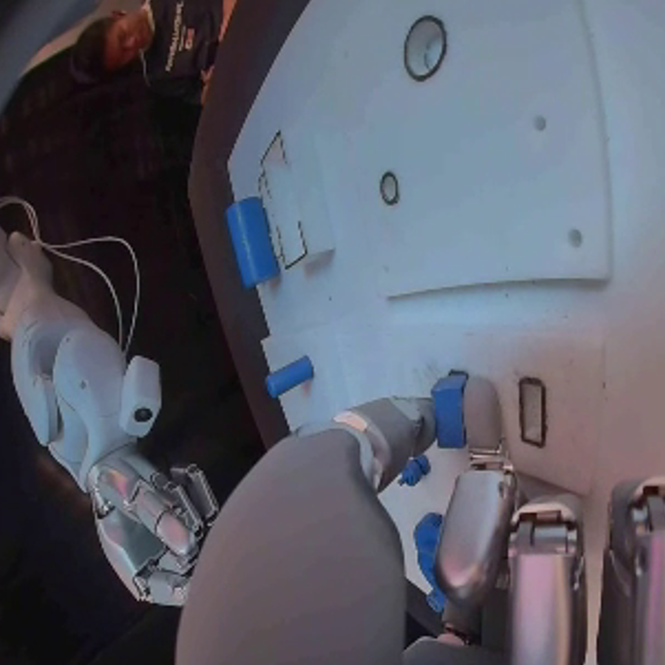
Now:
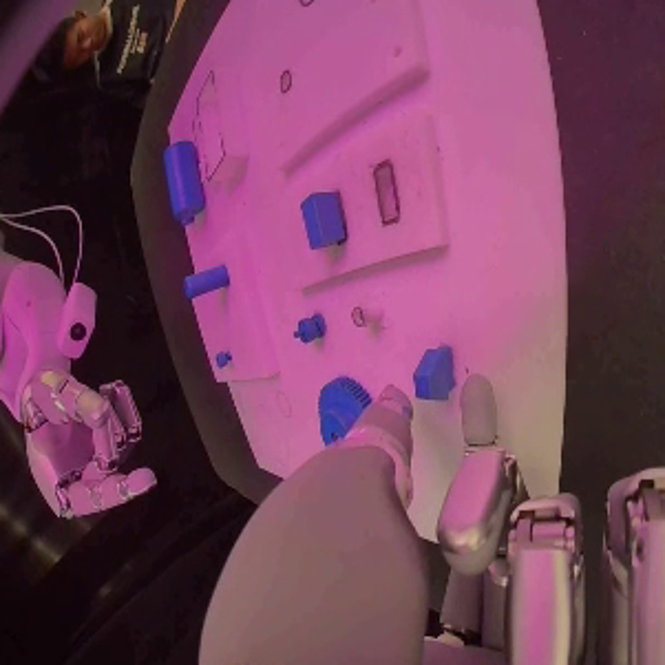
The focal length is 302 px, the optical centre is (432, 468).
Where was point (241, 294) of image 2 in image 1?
[327, 387]
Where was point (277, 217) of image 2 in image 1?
[375, 339]
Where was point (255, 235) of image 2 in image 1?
[345, 339]
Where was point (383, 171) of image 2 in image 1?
[529, 382]
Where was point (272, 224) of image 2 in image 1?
[369, 342]
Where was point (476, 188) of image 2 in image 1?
[634, 446]
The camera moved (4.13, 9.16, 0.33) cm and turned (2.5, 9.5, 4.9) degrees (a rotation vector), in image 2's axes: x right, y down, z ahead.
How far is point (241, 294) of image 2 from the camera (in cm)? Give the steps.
Same point in image 1: (327, 387)
Lens distortion: too large to triangulate
Depth ≈ 21.7 cm
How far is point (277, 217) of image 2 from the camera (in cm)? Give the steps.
Same point in image 1: (375, 339)
Lens distortion: too large to triangulate
Depth ≈ 17.1 cm
